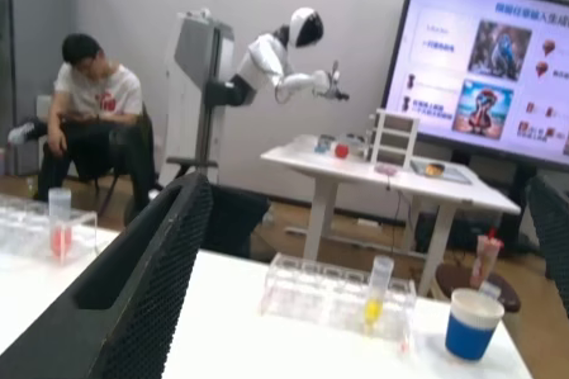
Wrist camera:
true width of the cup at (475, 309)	6.4cm.
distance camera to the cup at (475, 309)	60.6cm.
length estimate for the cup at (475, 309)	10.2cm.
